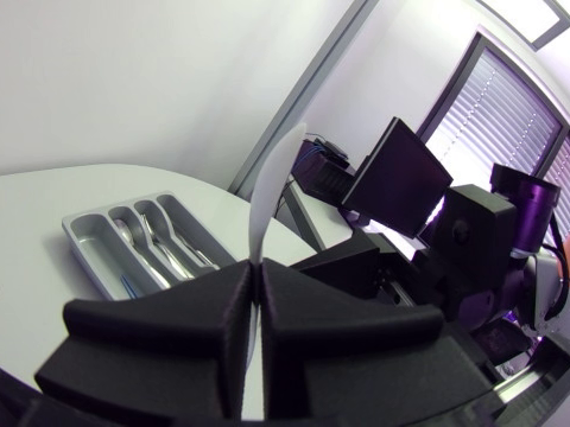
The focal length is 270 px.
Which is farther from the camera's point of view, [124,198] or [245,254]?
[245,254]

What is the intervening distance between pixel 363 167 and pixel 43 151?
1.103m

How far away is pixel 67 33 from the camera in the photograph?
27.9cm

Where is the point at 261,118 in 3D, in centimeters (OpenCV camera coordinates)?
(-10.0, -42.8, 115.0)

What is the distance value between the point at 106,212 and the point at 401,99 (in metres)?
2.062

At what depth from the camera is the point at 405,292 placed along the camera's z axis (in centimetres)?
15.0

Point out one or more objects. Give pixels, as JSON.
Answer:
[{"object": "spoon", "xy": [277, 172]}]

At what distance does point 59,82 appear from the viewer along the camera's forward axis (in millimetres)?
339

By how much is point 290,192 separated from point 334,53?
742 millimetres

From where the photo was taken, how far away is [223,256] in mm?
553

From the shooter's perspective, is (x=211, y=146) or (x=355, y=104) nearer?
(x=211, y=146)

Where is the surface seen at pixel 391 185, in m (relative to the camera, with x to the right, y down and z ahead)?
(0.497, -0.122, 1.184)

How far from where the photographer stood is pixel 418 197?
1.298 metres

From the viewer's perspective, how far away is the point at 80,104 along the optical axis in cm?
42.0

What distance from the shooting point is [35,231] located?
31.7cm

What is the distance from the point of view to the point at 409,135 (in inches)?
41.51

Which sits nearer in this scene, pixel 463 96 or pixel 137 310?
pixel 137 310

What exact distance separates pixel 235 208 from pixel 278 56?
60.7 cm
